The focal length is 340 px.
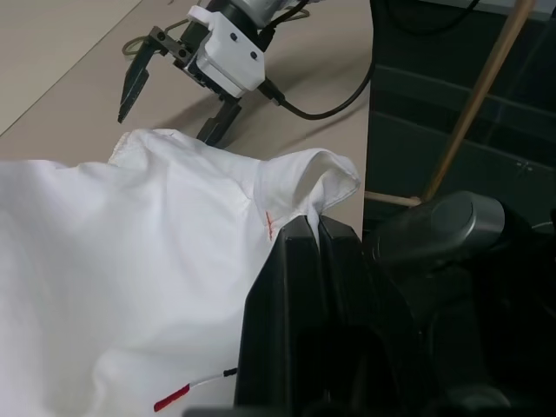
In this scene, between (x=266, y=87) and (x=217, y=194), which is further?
(x=266, y=87)

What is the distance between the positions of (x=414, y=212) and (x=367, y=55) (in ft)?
0.683

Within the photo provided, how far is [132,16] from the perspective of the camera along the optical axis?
0.512 m

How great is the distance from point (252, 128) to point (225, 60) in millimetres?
103

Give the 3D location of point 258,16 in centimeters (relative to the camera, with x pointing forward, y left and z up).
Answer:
(26.1, 1.4, 14.9)

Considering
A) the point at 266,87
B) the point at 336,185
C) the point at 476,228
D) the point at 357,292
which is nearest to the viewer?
the point at 357,292

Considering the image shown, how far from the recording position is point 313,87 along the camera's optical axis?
37.6 cm

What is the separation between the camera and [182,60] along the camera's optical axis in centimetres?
24.5

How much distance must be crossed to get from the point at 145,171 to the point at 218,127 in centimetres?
10.0

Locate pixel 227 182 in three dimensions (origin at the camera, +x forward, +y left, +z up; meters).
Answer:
(0.172, 0.025, 0.013)

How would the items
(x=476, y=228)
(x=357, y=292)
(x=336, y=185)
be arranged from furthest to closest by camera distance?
(x=476, y=228)
(x=336, y=185)
(x=357, y=292)

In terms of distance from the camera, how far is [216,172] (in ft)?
0.597

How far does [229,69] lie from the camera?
9.30 inches

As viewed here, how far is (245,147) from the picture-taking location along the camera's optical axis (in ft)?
1.036

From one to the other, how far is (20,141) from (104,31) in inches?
9.21

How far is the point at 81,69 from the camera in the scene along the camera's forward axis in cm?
42.4

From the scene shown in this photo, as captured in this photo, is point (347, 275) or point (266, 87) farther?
point (266, 87)

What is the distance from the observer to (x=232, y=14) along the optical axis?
0.835 feet

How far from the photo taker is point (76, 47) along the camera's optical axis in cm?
45.7

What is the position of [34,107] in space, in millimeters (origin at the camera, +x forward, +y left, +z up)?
(378, 272, 114)

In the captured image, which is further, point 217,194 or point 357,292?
point 217,194

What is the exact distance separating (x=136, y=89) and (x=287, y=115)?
0.145 metres

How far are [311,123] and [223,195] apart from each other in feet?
0.643
